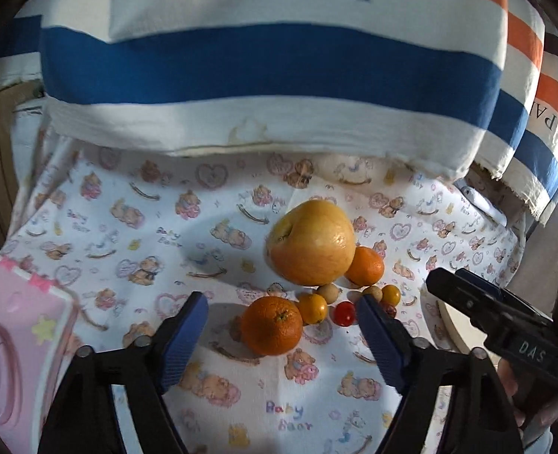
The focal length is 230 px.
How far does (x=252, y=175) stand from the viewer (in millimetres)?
244

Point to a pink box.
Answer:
(17, 343)

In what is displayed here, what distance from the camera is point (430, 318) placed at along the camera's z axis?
25.1 centimetres

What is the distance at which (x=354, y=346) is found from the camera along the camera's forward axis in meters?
0.195

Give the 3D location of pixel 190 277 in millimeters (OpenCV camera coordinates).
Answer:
(-86, 48, 206)

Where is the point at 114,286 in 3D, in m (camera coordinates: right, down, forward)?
(-0.159, 0.056, 0.173)

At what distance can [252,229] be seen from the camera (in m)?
0.271

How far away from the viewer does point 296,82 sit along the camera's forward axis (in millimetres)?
144

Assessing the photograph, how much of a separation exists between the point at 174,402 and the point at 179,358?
8.8 cm

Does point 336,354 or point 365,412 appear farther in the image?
point 336,354

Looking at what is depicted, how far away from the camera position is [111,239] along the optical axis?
21.7 centimetres

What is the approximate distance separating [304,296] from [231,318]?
0.228 feet

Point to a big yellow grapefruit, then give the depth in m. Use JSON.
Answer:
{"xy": [311, 242], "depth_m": 0.187}

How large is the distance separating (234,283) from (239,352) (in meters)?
0.073

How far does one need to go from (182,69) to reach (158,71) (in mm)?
18

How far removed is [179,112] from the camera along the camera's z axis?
0.142 metres

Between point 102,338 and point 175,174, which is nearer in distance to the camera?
point 102,338

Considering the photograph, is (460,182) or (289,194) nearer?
(289,194)

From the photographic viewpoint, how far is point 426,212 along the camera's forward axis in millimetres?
278
